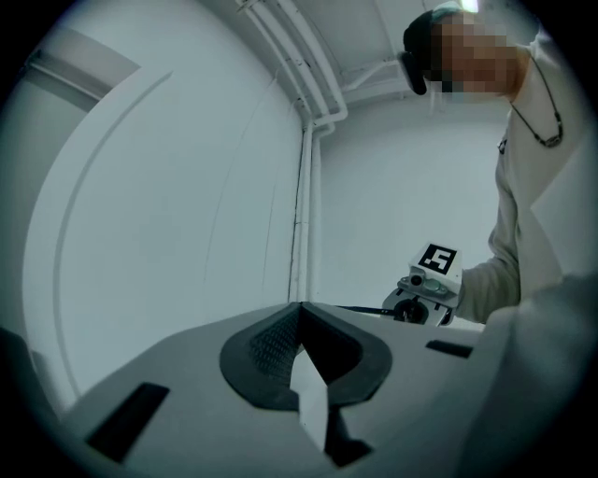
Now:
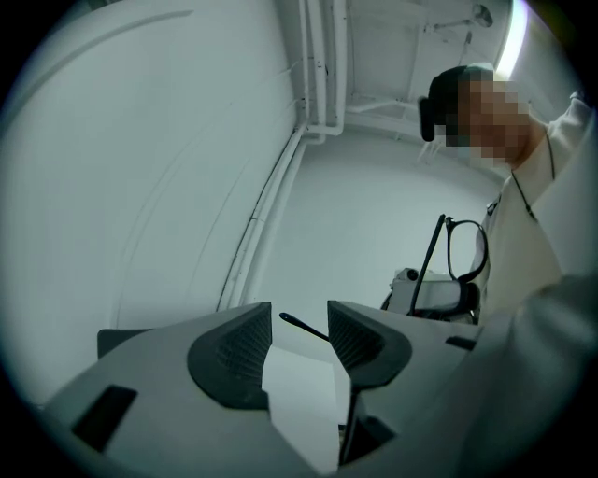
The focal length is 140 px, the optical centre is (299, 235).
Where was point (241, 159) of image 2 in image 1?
[270, 175]
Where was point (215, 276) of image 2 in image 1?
[279, 281]
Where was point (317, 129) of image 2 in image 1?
[323, 120]
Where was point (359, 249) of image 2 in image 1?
[404, 222]
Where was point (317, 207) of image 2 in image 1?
[351, 194]
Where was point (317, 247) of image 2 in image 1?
[363, 232]
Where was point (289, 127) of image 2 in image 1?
[298, 129]
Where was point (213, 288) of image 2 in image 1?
[280, 291]
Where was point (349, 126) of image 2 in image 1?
[352, 104]
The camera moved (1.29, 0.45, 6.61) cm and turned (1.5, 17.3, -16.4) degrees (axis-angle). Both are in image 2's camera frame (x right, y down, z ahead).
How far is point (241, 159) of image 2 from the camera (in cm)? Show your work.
Same point in image 1: (270, 175)
Lens distortion: too large to triangulate
Estimated depth ≈ 69.4 cm
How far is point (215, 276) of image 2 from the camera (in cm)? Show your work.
Same point in image 1: (279, 281)
Lens distortion: too large to triangulate
Estimated depth ≈ 64.3 cm
